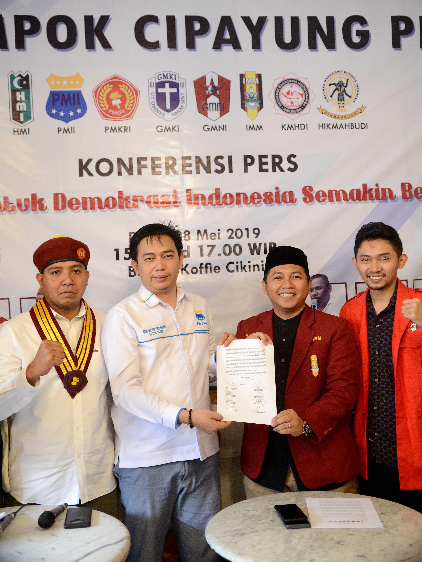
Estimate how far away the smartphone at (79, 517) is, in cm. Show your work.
Opposite edges: (65, 517), (91, 517)
Real size across the view ≈ 8.2 cm
Apparent size = 91 - 65 = 26 px
Focal length ≈ 610 px
Distance from the camera = focal length · real size / apparent size = 610 · 8.2 / 26 = 192.4 cm
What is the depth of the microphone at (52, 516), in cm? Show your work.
Opposite edges: (64, 503), (42, 528)
Real size across the view ≈ 10.2 cm
Apparent size = √((64 - 42)² + (528 - 503)²) = 33 px
Distance from the camera = focal length · real size / apparent size = 610 · 10.2 / 33 = 188.5 cm
